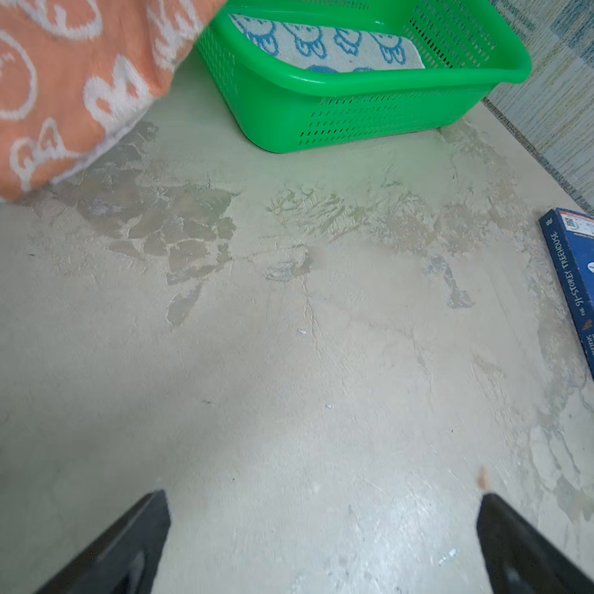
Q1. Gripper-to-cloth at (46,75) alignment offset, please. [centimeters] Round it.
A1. Left by 15 cm, up by 10 cm.

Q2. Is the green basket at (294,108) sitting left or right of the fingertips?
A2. Left.

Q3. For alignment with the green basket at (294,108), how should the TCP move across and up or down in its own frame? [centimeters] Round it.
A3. Left by 2 cm, up by 9 cm.

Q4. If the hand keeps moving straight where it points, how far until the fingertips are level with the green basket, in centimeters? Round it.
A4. 23 cm.

